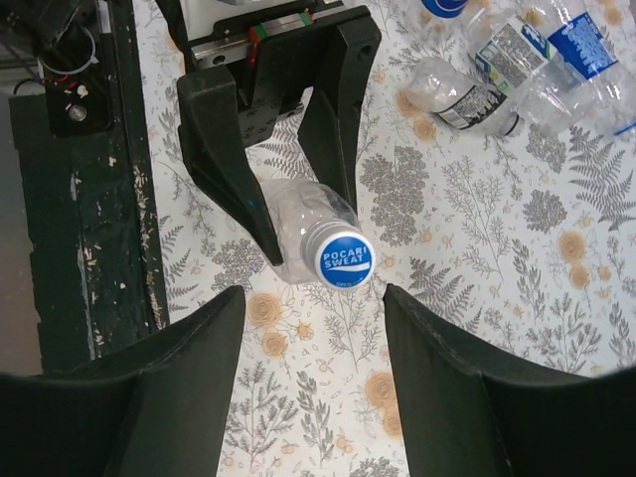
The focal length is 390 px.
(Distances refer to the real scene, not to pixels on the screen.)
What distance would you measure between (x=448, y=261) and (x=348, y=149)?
1.038 feet

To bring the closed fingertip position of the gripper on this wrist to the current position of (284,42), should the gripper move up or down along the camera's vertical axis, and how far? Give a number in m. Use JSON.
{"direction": "up", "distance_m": 0.108}

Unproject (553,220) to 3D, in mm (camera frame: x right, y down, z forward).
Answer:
(314, -30, 517)

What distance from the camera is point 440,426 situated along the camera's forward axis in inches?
3.16

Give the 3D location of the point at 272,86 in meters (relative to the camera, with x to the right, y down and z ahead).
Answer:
(-0.023, -0.080, 0.201)

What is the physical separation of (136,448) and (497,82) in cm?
57.2

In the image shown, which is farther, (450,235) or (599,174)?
(599,174)

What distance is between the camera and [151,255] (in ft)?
1.531

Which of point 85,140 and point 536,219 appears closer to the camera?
point 85,140

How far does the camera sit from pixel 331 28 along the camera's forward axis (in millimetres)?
179

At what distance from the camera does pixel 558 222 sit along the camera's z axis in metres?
0.518

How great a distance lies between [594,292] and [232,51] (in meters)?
0.550

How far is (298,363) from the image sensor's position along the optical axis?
1.507 ft

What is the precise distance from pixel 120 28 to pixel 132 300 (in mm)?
341

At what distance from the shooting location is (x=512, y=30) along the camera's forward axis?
0.465 meters

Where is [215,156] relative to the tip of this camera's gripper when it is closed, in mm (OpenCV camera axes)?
(-48, -60, 36)

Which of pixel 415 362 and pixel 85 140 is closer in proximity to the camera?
pixel 415 362

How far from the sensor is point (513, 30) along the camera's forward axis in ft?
1.525

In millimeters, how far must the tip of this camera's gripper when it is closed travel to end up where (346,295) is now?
331

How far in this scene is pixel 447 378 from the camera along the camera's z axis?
0.248 ft

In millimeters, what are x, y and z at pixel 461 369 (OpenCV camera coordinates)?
(26, 23, 71)

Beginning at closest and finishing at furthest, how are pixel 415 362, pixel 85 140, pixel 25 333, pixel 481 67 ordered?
pixel 415 362, pixel 25 333, pixel 85 140, pixel 481 67

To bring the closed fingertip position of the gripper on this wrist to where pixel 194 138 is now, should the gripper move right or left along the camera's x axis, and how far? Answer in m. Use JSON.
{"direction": "left", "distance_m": 0.058}

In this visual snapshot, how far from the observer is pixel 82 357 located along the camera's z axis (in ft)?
1.424

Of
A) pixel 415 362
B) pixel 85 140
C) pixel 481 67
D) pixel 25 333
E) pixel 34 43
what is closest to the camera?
pixel 415 362

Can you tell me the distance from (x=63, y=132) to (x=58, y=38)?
0.372 feet
